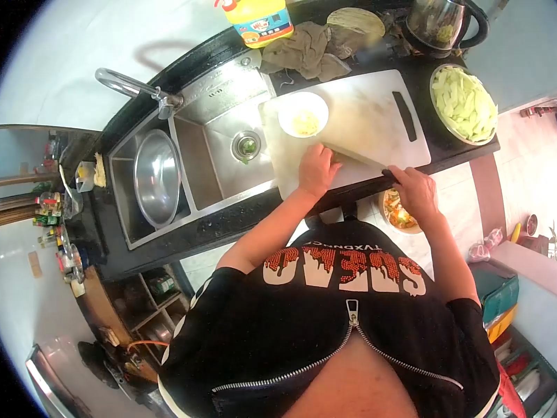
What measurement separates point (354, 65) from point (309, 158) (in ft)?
1.050

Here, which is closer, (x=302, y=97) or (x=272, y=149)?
(x=302, y=97)

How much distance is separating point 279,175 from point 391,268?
1.190 ft

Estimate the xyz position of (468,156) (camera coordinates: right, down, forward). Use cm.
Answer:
(51.1, -14.9, 40.2)

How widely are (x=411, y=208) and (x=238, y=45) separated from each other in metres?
0.655

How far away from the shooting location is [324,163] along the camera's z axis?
444 millimetres

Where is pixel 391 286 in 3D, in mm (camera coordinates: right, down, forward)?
(130, 92, 216)

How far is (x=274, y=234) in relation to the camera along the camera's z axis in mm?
396

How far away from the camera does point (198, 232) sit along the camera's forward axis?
0.626 metres

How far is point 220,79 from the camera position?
572 mm

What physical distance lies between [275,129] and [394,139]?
299 mm

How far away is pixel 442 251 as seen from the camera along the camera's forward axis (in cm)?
30.3

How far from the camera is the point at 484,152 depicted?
38.4 centimetres

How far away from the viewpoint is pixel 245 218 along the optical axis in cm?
58.1

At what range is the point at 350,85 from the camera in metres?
0.464

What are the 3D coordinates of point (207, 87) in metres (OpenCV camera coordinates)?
(-0.233, -0.381, 0.575)

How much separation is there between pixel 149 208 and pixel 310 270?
31.42 inches

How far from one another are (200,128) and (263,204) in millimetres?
464

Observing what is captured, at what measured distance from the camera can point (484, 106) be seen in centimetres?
28.4

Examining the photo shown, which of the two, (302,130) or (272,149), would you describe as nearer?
(302,130)
